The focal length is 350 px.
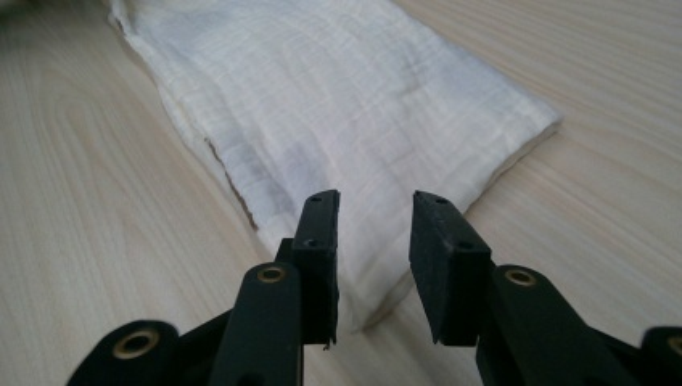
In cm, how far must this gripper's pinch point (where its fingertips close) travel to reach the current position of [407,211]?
4.5

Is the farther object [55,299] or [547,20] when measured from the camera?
[547,20]

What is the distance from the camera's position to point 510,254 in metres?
0.137

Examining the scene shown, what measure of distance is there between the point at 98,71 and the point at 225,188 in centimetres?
14.6

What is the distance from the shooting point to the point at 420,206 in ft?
0.305

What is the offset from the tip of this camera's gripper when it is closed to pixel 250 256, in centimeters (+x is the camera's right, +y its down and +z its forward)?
(-4.7, 2.1, 3.7)

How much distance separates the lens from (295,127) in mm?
185

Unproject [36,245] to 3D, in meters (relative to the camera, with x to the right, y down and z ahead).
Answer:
(-0.145, 0.025, 0.165)

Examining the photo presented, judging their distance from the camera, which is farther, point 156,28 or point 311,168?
point 156,28

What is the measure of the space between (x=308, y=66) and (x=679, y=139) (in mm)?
187

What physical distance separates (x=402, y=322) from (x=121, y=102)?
20.6cm

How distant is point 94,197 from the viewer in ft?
0.579

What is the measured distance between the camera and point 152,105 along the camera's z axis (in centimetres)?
20.8

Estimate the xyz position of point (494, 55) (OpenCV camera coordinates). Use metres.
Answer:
(0.088, -0.078, 0.198)

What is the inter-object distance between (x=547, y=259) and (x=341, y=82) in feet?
0.444

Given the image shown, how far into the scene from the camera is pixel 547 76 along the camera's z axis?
0.607ft

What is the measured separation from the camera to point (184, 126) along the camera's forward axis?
0.196 meters

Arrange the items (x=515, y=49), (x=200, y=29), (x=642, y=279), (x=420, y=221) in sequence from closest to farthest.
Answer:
1. (x=420, y=221)
2. (x=642, y=279)
3. (x=515, y=49)
4. (x=200, y=29)

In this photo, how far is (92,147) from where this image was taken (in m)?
0.195

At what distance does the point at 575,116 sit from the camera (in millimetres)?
169

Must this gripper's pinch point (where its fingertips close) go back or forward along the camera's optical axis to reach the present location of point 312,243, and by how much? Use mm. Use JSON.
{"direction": "back", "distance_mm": 38}

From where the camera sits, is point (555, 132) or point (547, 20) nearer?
point (555, 132)

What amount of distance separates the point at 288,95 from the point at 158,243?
0.338 feet

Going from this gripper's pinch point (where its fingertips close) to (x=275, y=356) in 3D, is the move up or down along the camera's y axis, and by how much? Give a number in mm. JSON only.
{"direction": "down", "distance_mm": 17}

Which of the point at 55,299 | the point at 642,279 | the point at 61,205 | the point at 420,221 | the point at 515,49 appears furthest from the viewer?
the point at 515,49

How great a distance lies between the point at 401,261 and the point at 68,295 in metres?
0.143

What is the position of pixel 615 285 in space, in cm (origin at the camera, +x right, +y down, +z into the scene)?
(10.1, 3.4, 12.7)
